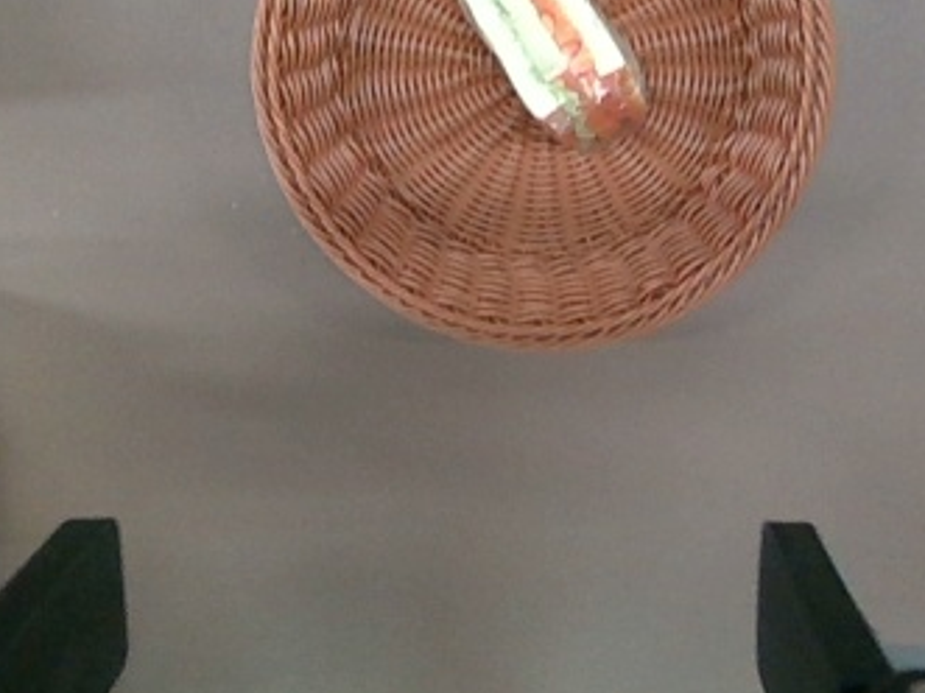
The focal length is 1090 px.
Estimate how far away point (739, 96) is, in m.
0.586
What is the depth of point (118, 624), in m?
0.149
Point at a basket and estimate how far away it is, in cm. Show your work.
Position in the image: (364, 177)
Edge pixels: (252, 55), (834, 55)
Size in the image = 834 - 252 = 582 px
True size ≈ 29.1 cm
Depth = focal length × true size / size in the image = 1090 × 29.1 / 582 = 54.5 cm
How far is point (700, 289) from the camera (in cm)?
57.2
